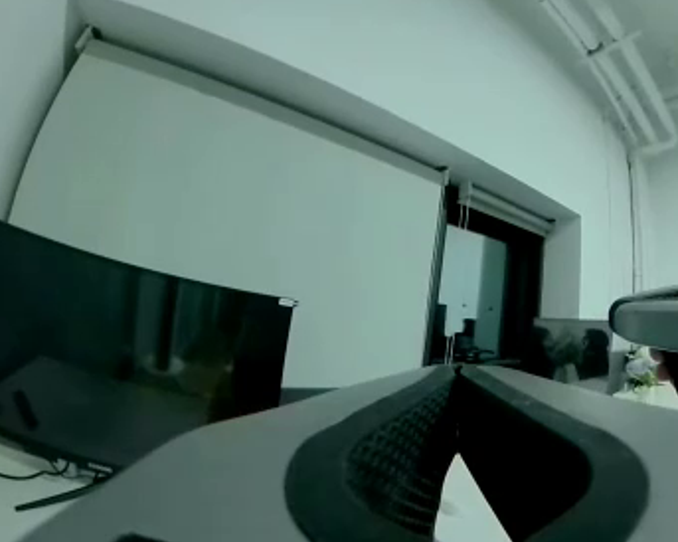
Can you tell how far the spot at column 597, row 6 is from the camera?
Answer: approx. 80.4 cm
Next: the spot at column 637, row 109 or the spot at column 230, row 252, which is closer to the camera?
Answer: the spot at column 230, row 252
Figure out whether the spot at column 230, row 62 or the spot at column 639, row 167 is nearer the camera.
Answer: the spot at column 230, row 62
